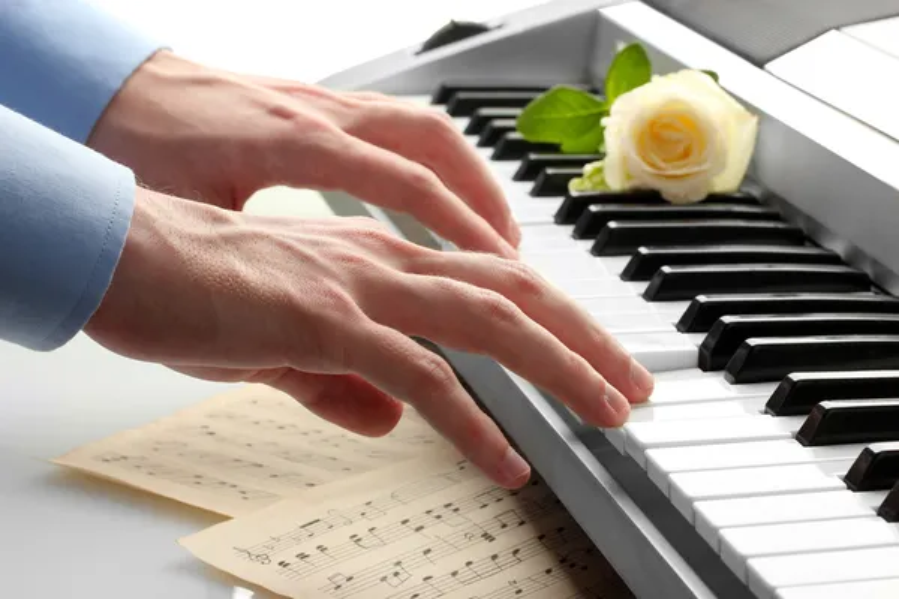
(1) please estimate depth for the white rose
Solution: 91.4 centimeters
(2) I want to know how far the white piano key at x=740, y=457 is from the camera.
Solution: 70.3 centimeters
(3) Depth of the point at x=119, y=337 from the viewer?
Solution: 69.8 centimeters
